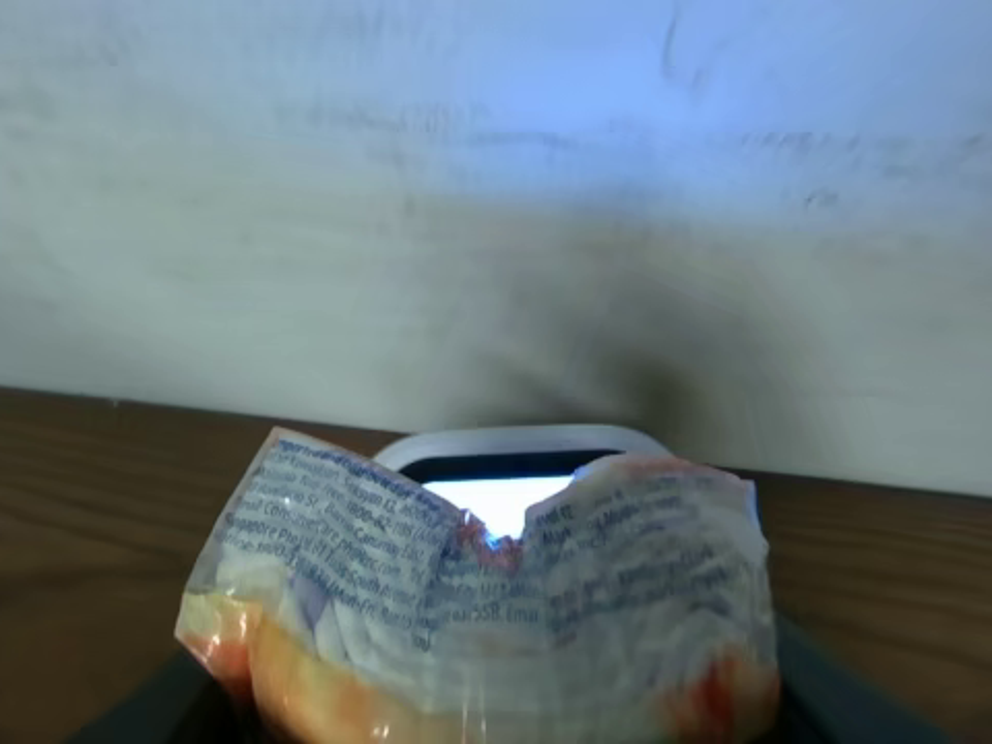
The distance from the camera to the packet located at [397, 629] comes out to 6.3cm.
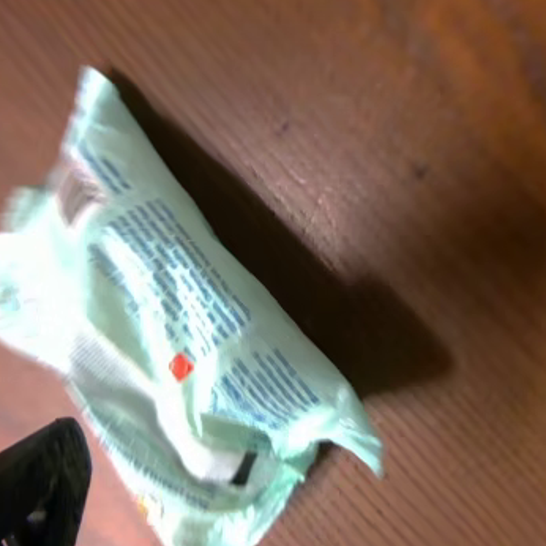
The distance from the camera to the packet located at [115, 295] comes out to 12.5cm.
